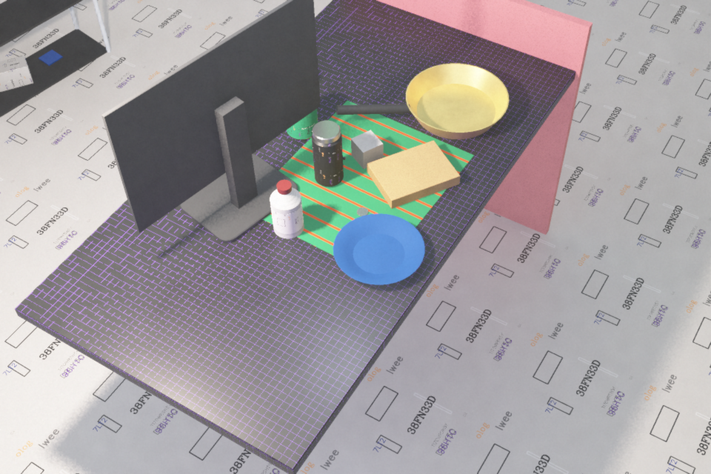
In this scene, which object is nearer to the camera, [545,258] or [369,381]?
[369,381]

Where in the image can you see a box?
[412, 174]

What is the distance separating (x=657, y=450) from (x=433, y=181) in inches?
35.99

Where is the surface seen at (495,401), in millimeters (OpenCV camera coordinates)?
(362, 425, 2424)

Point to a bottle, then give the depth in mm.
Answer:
(286, 210), 1914 mm

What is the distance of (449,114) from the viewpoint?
221.2 cm

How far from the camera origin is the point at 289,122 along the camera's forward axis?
2.04 meters

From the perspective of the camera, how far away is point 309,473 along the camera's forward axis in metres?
2.31

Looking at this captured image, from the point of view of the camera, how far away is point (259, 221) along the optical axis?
201.0 centimetres

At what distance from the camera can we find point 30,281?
2.71 metres

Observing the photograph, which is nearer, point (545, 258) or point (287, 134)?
point (287, 134)

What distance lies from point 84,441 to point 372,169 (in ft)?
3.38

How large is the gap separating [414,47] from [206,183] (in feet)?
2.41

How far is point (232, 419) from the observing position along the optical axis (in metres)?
1.71

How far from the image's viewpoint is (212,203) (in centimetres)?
203.7

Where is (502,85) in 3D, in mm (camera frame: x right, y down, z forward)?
(346, -357, 2214)

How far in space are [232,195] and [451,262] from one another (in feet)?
2.98

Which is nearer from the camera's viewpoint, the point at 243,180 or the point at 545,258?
the point at 243,180

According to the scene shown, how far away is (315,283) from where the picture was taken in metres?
1.91
